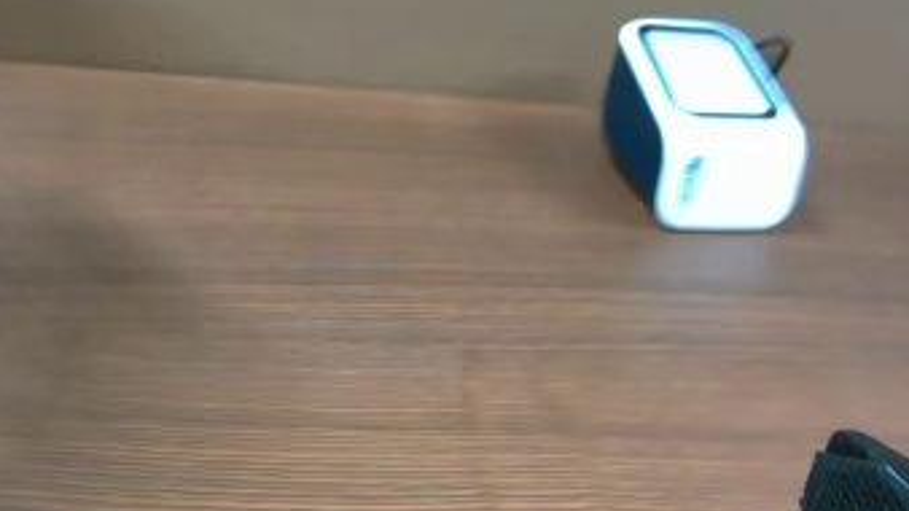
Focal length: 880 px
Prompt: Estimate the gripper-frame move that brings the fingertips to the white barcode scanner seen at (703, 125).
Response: right by 7.1 inches; down by 4.7 inches; forward by 14.9 inches

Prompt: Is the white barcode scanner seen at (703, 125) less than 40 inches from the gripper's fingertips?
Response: yes

